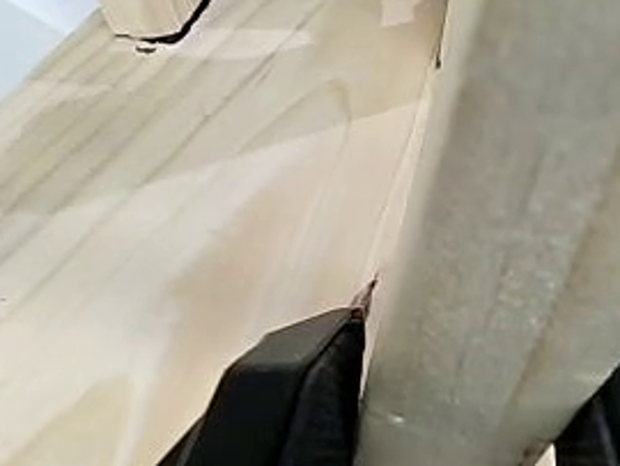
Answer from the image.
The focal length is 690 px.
Q: Ranking the spot at x=359, y=354 and the spot at x=173, y=60 by distance from the camera, which comes out farther? Tell me briefly.
A: It's the spot at x=173, y=60.
Q: What is the Euclidean distance between the spot at x=359, y=354 and the spot at x=136, y=437? Tell me briefly.
A: Approximately 6.3 cm.
Q: Distance from camera: which is greater, the spot at x=288, y=444 or the spot at x=136, y=437? Tell me briefly.
A: That's the spot at x=136, y=437.
